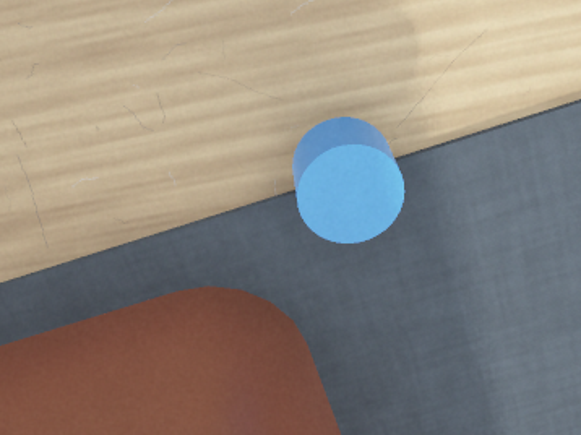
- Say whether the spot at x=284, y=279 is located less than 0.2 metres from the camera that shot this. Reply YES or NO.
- NO
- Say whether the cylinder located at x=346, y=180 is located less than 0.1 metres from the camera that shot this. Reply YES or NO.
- NO
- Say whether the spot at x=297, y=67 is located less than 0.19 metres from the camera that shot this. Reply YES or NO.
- NO
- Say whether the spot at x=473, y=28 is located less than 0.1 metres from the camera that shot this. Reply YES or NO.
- NO
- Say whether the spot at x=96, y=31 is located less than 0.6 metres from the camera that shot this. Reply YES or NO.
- YES
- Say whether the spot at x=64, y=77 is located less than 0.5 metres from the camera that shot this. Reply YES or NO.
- YES
